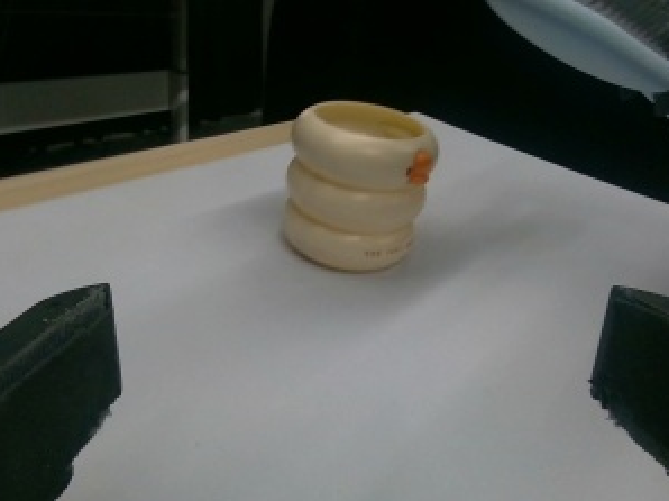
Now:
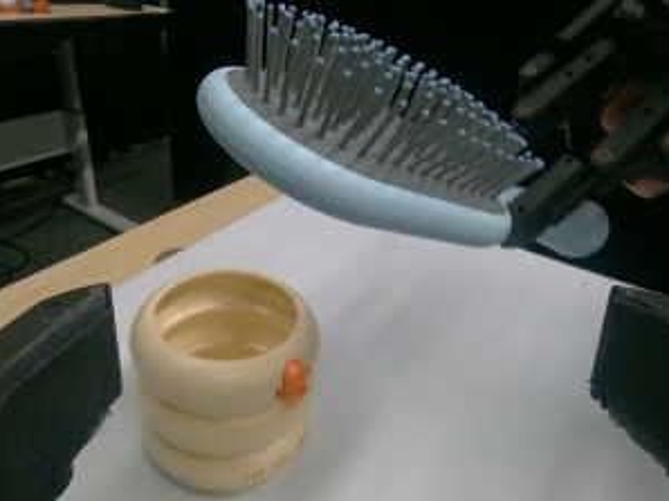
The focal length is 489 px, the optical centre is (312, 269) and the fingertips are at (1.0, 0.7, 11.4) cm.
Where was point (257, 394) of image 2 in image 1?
[391, 169]
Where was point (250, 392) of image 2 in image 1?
[386, 166]
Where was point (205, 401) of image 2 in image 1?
[349, 166]
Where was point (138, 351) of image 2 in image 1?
[300, 133]
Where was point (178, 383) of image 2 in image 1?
[332, 151]
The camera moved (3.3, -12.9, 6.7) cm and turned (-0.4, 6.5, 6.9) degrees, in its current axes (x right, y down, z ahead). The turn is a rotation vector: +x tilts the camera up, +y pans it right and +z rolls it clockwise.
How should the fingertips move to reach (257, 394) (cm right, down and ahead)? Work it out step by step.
In image 1: (391, 169)
Lens distortion: small
With the camera's turn undone = (391, 169) rotated by (0.4, -6.5, -6.9) degrees = (322, 161)
Disparity in y = 161 - 394 = -233 px
Pixels from centre = 161 - 269 = -108 px
Depth = (focal length × move down - pixels from centre × move ahead) / disparity = (489 × (-12.9) - (-108) × 6.7) / (-233) = (-6308.1 - (-723.6)) / (-233) = -5584.5 / (-233) = 24.0 cm
Right of the camera = (x - centre x) × depth / focal length = (257 - 312) × 24.0 / 489 = -2.7 cm
Down from the camera = (y - centre y) × depth / focal length = (394 - 269) × 24.0 / 489 = 6.1 cm
Offset = (right, down, depth) - fingertips = (-2.7, 6.1, 24.0) - (1.0, 0.7, 11.4) = (-3.7, 5.4, 12.6) cm
Between the fingers? no
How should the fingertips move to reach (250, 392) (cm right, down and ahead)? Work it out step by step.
In image 1: (386, 166)
Lens distortion: small
With the camera's turn undone = (386, 166) rotated by (0.4, -6.5, -6.9) degrees = (317, 159)
Disparity in y = 159 - 392 = -233 px
Pixels from centre = 159 - 269 = -110 px
Depth = (focal length × move down - pixels from centre × move ahead) / disparity = (489 × (-12.9) - (-110) × 6.7) / (-233) = (-6308.1 - (-737)) / (-233) = -5571.1 / (-233) = 23.9 cm
Right of the camera = (x - centre x) × depth / focal length = (250 - 312) × 23.9 / 489 = -3.0 cm
Down from the camera = (y - centre y) × depth / focal length = (392 - 269) × 23.9 / 489 = 6.0 cm
Offset = (right, down, depth) - fingertips = (-3.0, 6.0, 23.9) - (1.0, 0.7, 11.4) = (-4.0, 5.3, 12.5) cm
Between the fingers? no
